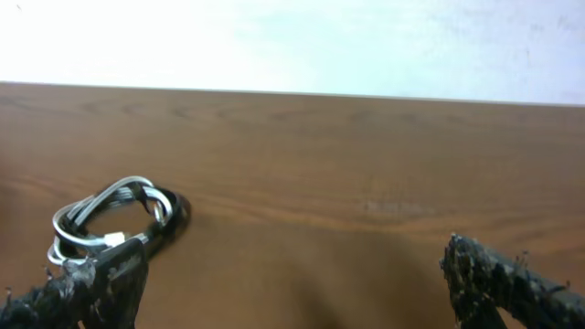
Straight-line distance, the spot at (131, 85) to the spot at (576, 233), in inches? 31.3
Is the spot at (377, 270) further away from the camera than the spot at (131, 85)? No.
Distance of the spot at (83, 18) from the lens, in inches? 23.6
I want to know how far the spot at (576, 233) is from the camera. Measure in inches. 11.9
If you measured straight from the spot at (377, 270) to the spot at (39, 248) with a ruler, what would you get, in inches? 13.9
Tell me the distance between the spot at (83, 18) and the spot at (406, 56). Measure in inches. 25.3
